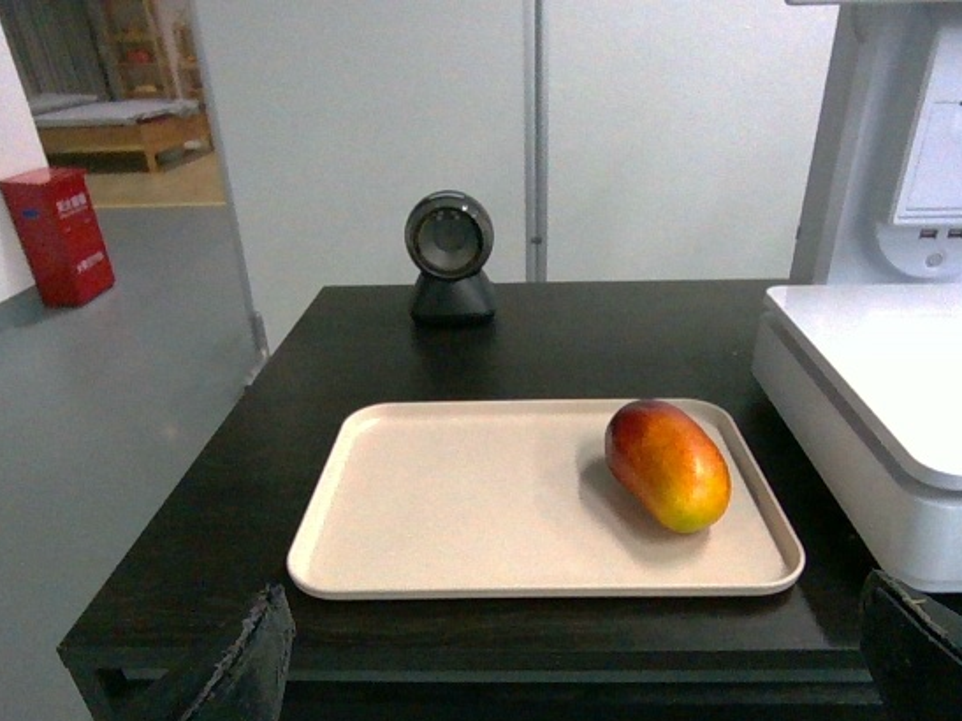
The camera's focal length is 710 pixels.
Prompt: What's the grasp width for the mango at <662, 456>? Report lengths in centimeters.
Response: 6.1 centimeters.

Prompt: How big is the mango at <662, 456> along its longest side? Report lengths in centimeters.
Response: 9.8 centimeters.

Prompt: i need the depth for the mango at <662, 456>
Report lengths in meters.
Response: 0.440 meters.

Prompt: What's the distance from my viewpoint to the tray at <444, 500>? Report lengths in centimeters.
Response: 48.9 centimeters.

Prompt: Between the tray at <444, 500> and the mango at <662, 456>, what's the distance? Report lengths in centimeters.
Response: 15.2 centimeters.

